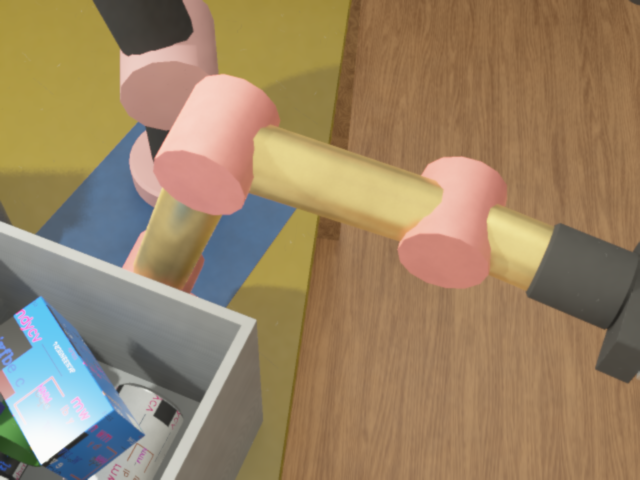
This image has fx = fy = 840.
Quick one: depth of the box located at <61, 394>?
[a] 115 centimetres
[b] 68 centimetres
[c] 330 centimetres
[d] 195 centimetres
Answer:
b
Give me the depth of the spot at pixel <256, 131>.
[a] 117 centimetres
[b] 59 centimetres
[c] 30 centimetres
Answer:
b
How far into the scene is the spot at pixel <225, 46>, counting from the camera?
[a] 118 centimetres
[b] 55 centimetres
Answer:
a
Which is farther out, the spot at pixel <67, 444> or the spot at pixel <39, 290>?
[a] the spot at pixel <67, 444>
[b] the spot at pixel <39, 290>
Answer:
b
